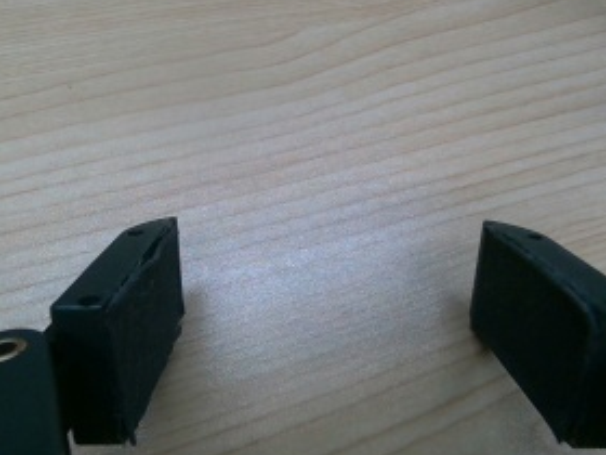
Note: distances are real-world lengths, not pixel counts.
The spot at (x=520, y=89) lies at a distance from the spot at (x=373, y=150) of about 5.3 cm.
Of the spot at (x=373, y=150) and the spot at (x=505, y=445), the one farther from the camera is the spot at (x=373, y=150).
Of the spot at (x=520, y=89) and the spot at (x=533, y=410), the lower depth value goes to the spot at (x=533, y=410).
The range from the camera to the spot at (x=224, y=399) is 9.9 cm.
